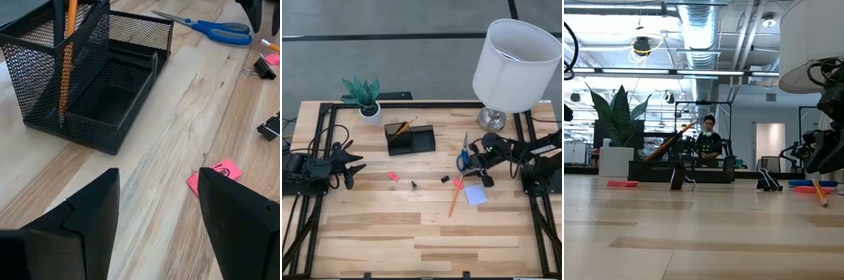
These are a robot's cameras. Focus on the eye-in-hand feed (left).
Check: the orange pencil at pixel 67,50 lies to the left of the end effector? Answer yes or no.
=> yes
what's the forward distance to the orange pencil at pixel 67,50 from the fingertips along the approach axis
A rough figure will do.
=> 12 centimetres
